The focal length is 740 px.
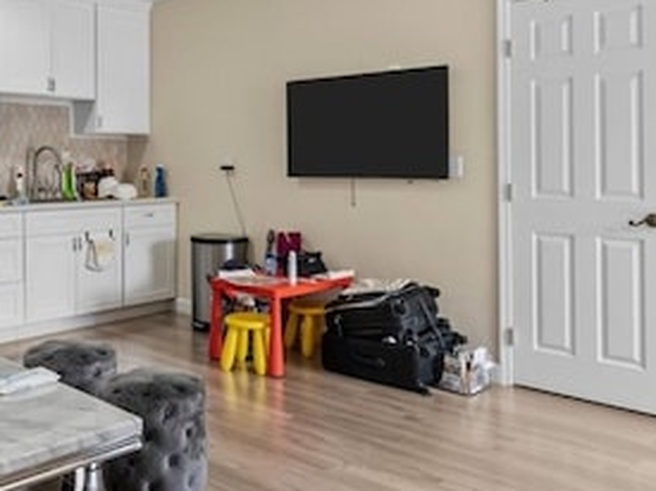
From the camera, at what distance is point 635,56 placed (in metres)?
3.82

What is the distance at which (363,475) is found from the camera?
308 centimetres

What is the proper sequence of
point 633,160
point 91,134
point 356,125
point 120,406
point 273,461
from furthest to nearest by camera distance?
point 91,134 > point 356,125 > point 633,160 > point 273,461 > point 120,406

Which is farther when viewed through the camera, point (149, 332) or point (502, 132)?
point (149, 332)

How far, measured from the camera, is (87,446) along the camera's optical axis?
2029mm

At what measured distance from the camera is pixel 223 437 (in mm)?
3356

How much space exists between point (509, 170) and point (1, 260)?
3144mm

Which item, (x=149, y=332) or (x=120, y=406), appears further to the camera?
(x=149, y=332)

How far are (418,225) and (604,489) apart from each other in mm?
1849

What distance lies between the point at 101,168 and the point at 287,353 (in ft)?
7.41

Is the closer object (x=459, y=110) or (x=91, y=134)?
(x=459, y=110)

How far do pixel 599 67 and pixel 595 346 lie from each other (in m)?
1.37

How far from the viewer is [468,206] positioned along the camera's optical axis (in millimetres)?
4402

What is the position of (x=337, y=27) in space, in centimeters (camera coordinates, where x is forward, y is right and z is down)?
(477, 5, -141)

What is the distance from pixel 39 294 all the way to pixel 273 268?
5.32 feet

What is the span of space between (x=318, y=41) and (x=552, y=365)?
2348mm

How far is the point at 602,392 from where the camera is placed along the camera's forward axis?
4101 mm

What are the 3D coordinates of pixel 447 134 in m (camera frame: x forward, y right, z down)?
(4.39, 0.64, -0.64)

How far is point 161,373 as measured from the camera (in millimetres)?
2744

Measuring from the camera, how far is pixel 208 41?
17.9ft

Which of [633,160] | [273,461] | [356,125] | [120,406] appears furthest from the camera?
[356,125]

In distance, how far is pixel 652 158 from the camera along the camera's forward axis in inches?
151

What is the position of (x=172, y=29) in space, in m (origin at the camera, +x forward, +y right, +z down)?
(5.70, -1.23, -1.73)
